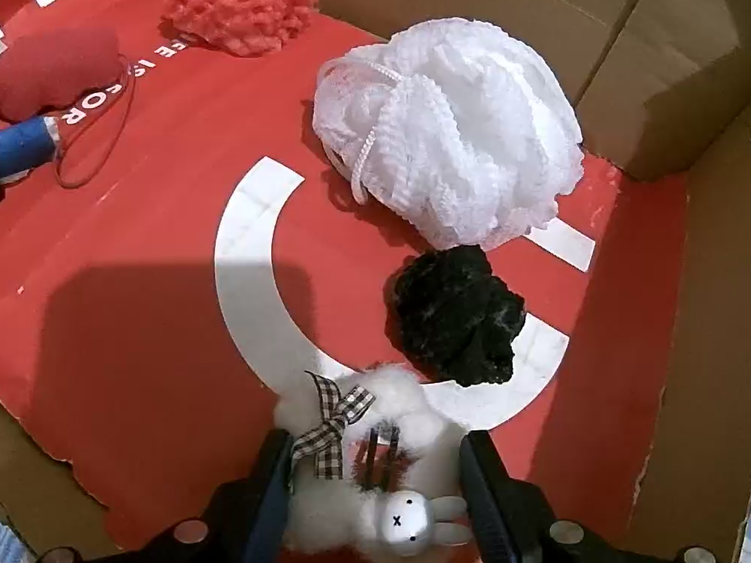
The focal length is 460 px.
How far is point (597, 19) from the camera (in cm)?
16.0
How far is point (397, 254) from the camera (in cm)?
16.6
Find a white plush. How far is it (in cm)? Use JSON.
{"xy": [372, 485], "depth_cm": 11.1}
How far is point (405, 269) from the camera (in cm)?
16.4
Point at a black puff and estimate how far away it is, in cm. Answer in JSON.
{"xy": [454, 316], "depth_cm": 13.0}
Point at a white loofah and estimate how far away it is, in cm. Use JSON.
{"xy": [454, 133], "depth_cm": 13.0}
